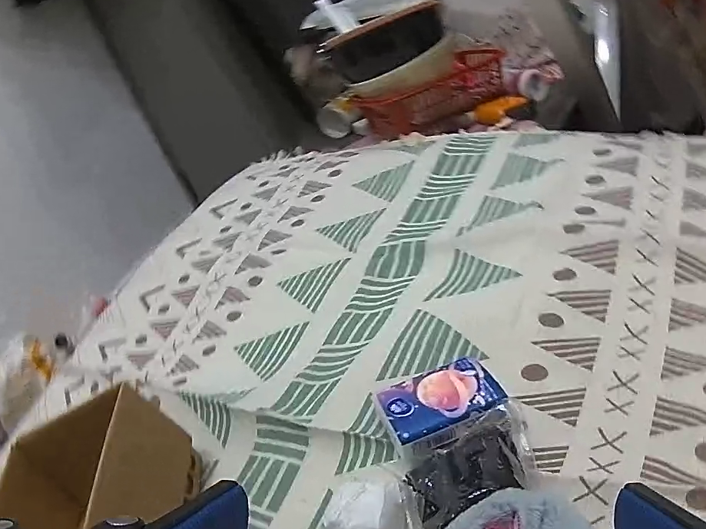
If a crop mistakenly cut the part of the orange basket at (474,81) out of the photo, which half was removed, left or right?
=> right
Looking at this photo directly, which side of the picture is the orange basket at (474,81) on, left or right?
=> right
